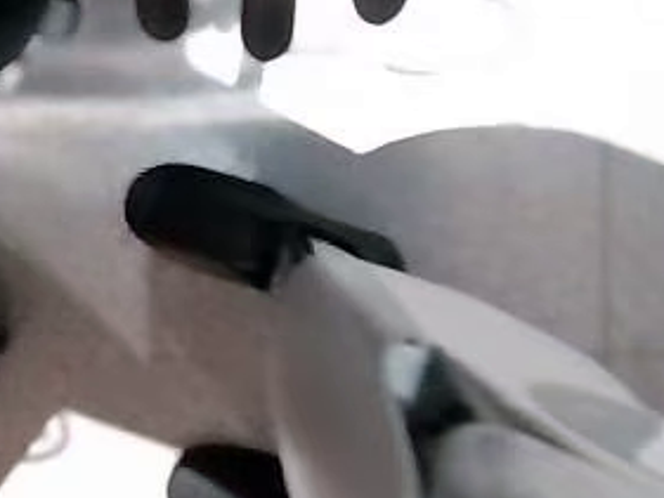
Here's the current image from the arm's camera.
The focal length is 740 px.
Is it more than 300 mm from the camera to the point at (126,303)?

yep

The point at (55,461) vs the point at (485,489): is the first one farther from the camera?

yep

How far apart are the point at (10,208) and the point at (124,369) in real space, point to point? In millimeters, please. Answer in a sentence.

Between the point at (10,208) and the point at (124,369), the distance is 158 mm.

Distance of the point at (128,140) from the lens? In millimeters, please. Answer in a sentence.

The point at (128,140) sits 551 mm from the camera.

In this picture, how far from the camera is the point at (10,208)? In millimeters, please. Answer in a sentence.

From where the picture was taken, the point at (10,208) is about 552 mm away.

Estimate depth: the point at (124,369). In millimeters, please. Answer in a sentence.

The estimated depth of the point at (124,369) from the camera is 585 mm.

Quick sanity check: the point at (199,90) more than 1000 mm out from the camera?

nope

